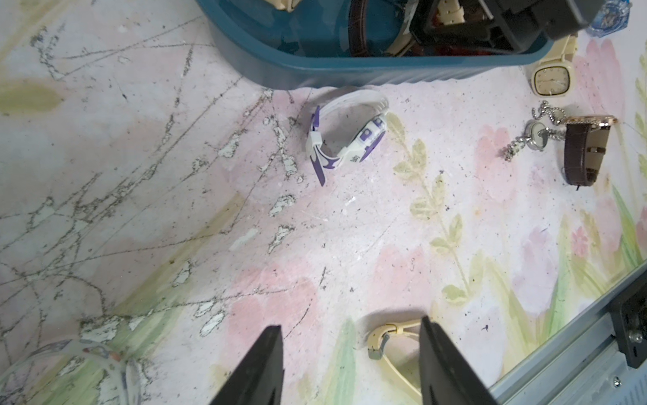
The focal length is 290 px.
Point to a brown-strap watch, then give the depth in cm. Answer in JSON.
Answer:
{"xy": [581, 149], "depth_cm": 25.4}

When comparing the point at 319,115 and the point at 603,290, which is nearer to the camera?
the point at 319,115

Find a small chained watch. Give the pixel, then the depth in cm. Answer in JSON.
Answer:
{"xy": [536, 133], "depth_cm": 26.0}

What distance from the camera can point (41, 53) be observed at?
0.15m

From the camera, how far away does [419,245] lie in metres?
0.22

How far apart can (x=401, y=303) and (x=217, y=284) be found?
0.417 feet

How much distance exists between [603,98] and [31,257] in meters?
0.51

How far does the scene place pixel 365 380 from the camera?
0.686 feet

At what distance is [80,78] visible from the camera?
158mm

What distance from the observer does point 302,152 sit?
0.638 feet

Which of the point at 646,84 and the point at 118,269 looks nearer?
the point at 118,269

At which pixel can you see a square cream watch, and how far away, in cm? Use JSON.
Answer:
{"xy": [551, 79], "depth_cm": 24.8}

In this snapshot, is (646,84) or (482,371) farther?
(646,84)

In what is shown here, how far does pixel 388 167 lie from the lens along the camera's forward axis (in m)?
0.21

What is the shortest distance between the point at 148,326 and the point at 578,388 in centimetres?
37.7

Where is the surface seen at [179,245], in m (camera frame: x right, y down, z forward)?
(-0.079, 0.022, 0.173)

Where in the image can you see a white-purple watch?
(347, 139)

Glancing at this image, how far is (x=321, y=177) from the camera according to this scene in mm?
180

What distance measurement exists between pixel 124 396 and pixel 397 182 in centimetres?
19.2

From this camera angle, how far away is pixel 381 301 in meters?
0.21

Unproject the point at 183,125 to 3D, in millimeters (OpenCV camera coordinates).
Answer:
(-79, -42, 173)
